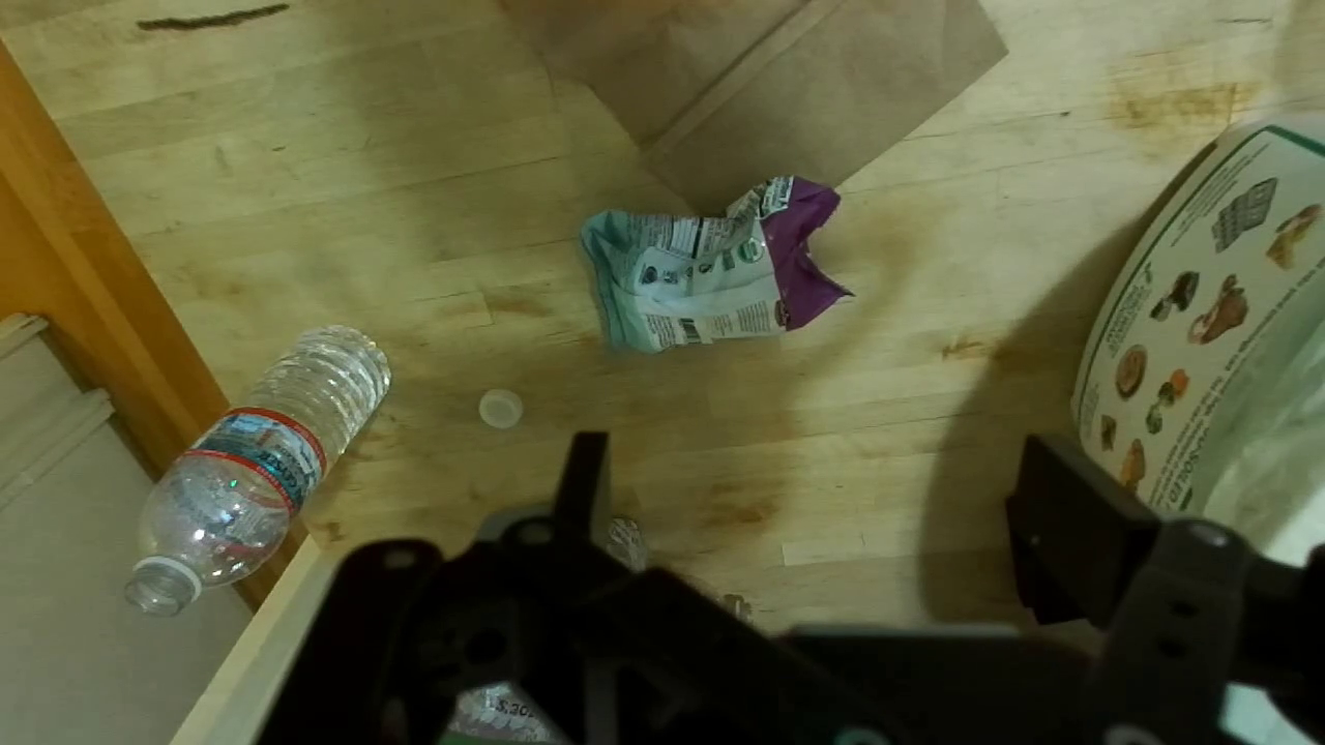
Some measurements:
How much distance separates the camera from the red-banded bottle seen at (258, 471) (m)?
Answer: Approximately 0.367 m.
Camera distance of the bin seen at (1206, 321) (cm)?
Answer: The depth is 33.0 cm.
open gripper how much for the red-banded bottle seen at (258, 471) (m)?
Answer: The red-banded bottle seen at (258, 471): about 0.059 m.
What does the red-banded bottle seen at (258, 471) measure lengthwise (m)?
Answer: 0.194 m, roughly.
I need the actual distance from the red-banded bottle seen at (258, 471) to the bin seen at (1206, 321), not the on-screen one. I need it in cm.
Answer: ~43.9 cm
